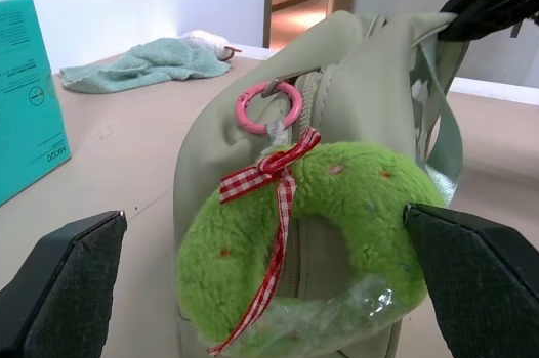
**Question:** Tell me if the green plush keychain would slide into a 5 inches opening without touching the sides. Reply YES or NO.
**Answer:** YES

**Question:** From this vantage point, how far off is the green plush keychain?
**Answer:** approx. 4.3 inches

**Question:** distance the red checked ribbon @ x=273, y=169 and the green plush keychain @ x=359, y=184
**Answer:** approx. 0.9 inches

